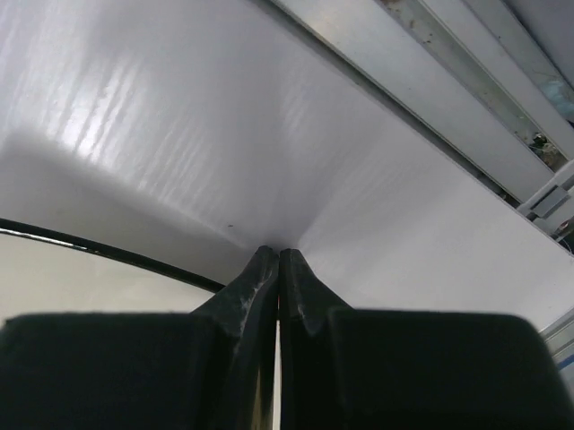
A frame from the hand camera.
camera proximity the surface at (302, 21) vs the surface at (41, 390) ... the surface at (41, 390)
the surface at (53, 52) vs the surface at (121, 246) nearer camera ... the surface at (53, 52)
the surface at (213, 165) camera distance ... 0.125 metres
camera proximity the surface at (453, 55) vs the surface at (526, 191) ... the surface at (453, 55)
